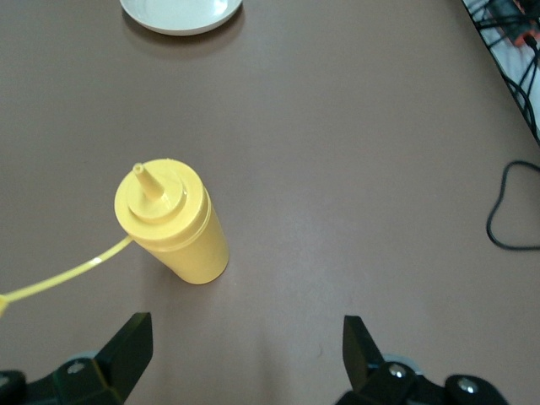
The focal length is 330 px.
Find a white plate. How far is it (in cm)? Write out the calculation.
Position in the image: (170, 17)
Endpoints: (132, 17), (230, 17)
Size in the image = 230 - 132 = 98 px
Physical size ≈ 15.0 cm
Distance from the camera = focal length * physical size / size in the image = 330 * 15.0 / 98 = 50.5 cm
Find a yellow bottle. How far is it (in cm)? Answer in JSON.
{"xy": [164, 208], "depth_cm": 20.8}
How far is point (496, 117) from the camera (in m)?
0.461
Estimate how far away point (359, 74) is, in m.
0.487
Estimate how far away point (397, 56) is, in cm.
50.4
